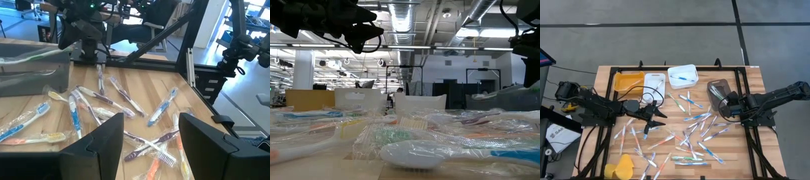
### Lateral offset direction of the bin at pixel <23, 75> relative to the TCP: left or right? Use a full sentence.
In the photo, the bin at pixel <23, 75> is found to the left of the gripper.

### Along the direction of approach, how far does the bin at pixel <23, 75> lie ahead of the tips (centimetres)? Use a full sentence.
Only counting the approach direction, the bin at pixel <23, 75> is forward of the fingertip plane by 26.1 cm.

